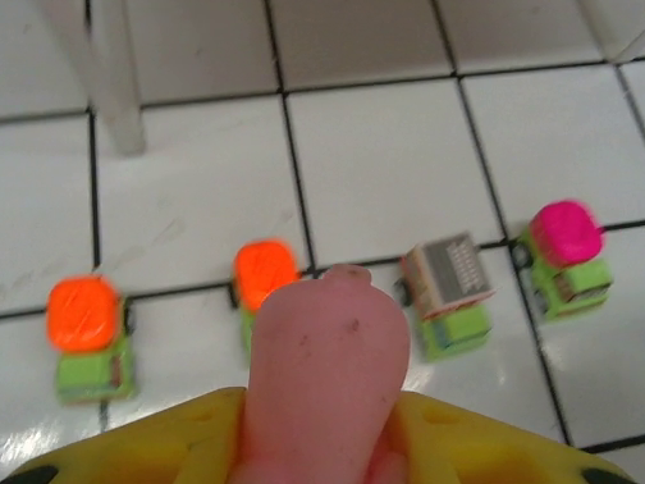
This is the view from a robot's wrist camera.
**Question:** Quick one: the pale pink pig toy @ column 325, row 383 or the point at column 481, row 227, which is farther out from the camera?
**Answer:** Between the point at column 481, row 227 and the pale pink pig toy @ column 325, row 383, the more distant from the lens is the point at column 481, row 227.

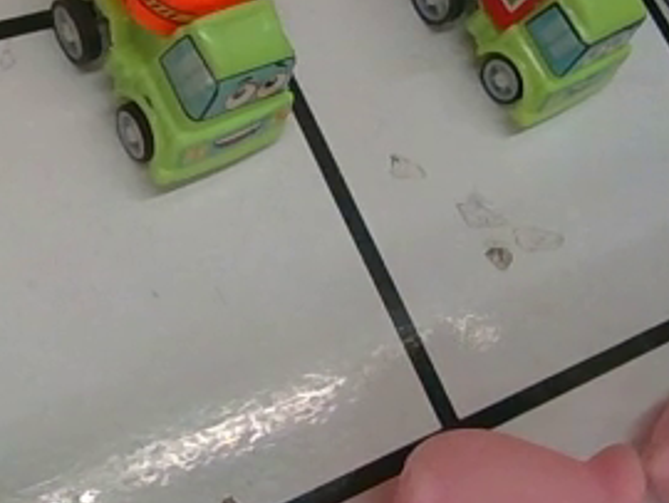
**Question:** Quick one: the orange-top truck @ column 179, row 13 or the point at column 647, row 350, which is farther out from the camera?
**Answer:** Between the point at column 647, row 350 and the orange-top truck @ column 179, row 13, the more distant from the lens is the point at column 647, row 350.

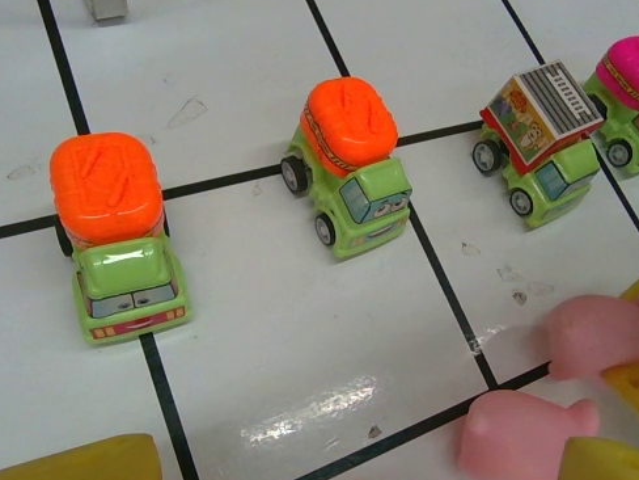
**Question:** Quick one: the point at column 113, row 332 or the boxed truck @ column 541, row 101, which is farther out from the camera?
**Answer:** Between the boxed truck @ column 541, row 101 and the point at column 113, row 332, the more distant from the lens is the boxed truck @ column 541, row 101.

